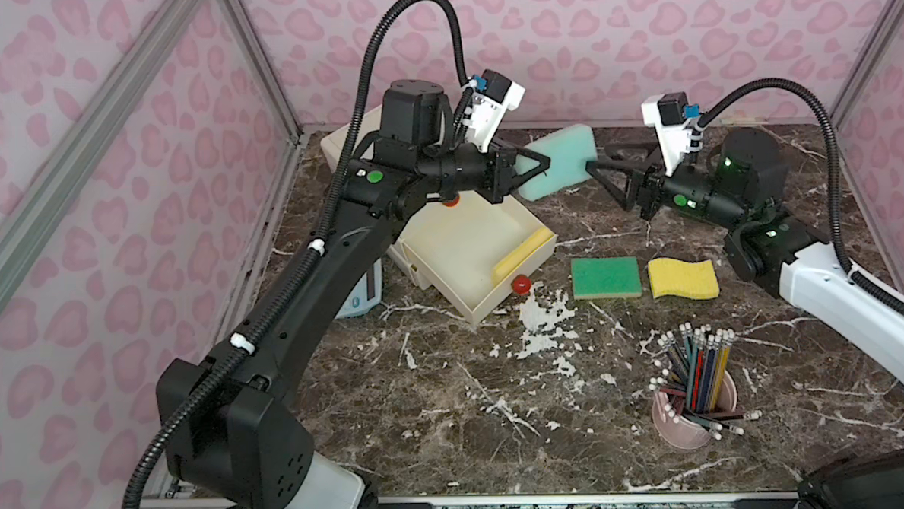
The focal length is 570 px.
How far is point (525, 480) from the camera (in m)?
0.796
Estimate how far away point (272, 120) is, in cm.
120.4
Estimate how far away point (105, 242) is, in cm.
75.4
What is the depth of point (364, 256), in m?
0.525
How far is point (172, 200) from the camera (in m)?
0.889
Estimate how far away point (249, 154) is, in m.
1.131
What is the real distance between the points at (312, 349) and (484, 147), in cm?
28.5
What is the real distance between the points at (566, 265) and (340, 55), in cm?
61.2
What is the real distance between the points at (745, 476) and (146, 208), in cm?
94.5
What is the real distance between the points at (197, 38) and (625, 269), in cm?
82.4
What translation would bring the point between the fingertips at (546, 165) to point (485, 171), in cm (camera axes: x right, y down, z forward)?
-7.2, 0.8, -7.3
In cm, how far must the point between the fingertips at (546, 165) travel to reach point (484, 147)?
10.8
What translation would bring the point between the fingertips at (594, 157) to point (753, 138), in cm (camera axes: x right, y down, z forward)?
15.9, -1.8, -12.7
